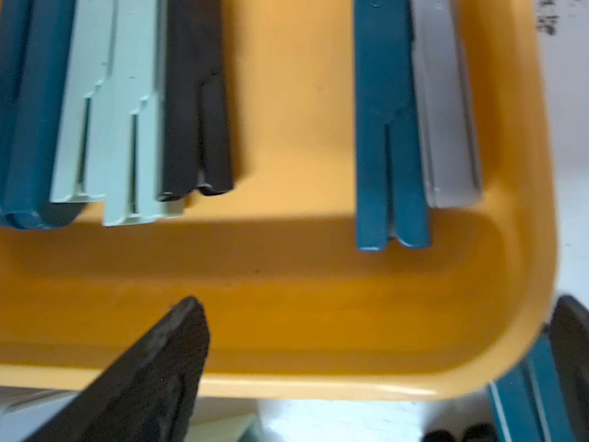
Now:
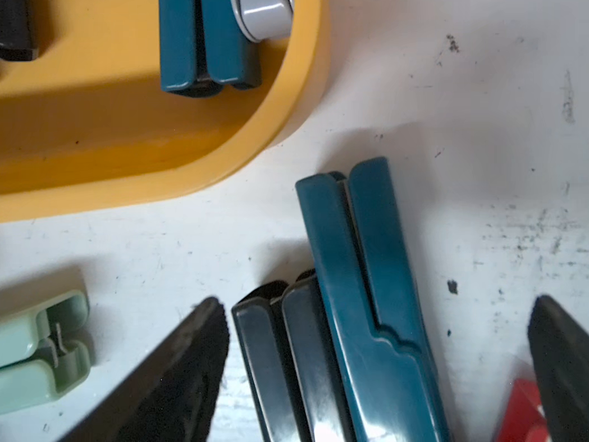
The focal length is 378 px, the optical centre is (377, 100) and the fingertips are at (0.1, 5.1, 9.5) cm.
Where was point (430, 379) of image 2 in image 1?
out of view
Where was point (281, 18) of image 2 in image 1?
[469, 199]
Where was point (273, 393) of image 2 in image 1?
out of view
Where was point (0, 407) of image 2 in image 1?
out of view
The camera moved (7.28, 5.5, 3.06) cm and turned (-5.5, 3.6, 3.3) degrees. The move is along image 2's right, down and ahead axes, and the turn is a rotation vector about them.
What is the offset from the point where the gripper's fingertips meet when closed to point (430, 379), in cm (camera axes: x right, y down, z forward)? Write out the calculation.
Same point in image 1: out of view, so can't triangulate
Depth by eye: about 13.6 cm
Right of the camera: about 1.9 cm
Down from the camera: about 9.4 cm
From the fingertips = (right, down, depth) - fingertips = (1.9, 9.4, 13.6) - (0.1, 5.1, 9.5) = (1.8, 4.3, 4.1) cm
Between the fingers? no
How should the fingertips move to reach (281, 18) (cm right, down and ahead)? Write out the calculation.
Same point in image 1: (469, 199)
Lens distortion: small
Corrected for the turn = (469, 199) rotated by (5.5, -3.6, -3.3) degrees = (447, 155)
Shift in x = 447 - 281 = 166 px
Pixels from centre = 447 - 377 = 70 px
Depth = (focal length * move right - pixels from centre * move ahead) / shift = (378 * 7.28 - 70 * 3.06) / 166 = (2751.84 - 214.2) / 166 = 2537.64 / 166 = 15.3 cm
Right of the camera: about -3.9 cm
Down from the camera: about -3.1 cm
From the fingertips = (right, down, depth) - fingertips = (-3.9, -3.1, 15.3) - (0.1, 5.1, 9.5) = (-4.0, -8.2, 5.8) cm
Between the fingers? no
